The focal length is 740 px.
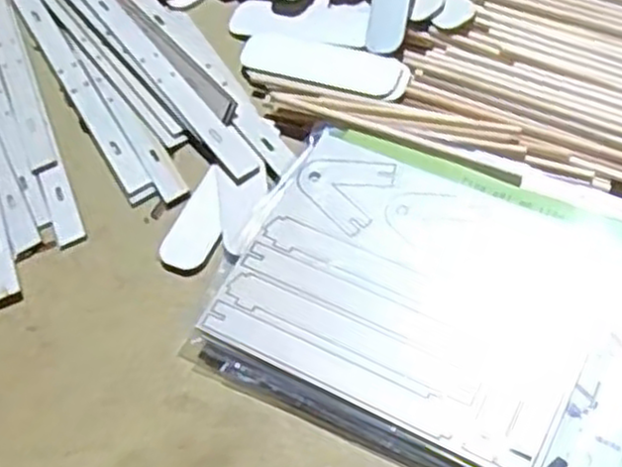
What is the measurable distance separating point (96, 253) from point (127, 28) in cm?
15.1

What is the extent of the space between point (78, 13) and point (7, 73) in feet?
0.193

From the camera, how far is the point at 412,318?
1.192 ft

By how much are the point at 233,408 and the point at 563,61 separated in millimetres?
265

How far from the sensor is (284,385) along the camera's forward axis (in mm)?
367

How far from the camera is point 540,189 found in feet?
1.265

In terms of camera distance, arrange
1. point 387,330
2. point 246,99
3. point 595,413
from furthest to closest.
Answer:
point 246,99 → point 387,330 → point 595,413

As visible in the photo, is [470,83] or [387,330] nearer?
[387,330]

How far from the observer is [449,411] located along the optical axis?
33.4cm

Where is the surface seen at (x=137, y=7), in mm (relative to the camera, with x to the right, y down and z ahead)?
(-109, -145, 510)

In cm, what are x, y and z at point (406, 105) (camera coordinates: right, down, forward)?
(5.6, -7.4, 42.9)

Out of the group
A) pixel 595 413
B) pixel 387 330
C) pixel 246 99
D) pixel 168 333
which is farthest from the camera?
pixel 246 99

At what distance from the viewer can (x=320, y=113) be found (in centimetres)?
43.6

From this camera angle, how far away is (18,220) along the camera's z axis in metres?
0.450

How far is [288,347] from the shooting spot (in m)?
0.369

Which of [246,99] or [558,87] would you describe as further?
[246,99]

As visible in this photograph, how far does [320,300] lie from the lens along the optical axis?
0.378m

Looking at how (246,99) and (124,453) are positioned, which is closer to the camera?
(124,453)

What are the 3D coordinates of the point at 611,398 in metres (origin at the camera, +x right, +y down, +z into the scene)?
(0.138, 0.076, 0.324)

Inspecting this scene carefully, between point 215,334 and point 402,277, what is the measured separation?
0.097 metres

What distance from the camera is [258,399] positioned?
375mm

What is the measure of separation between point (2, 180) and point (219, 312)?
0.558 ft

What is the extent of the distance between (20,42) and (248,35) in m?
0.148
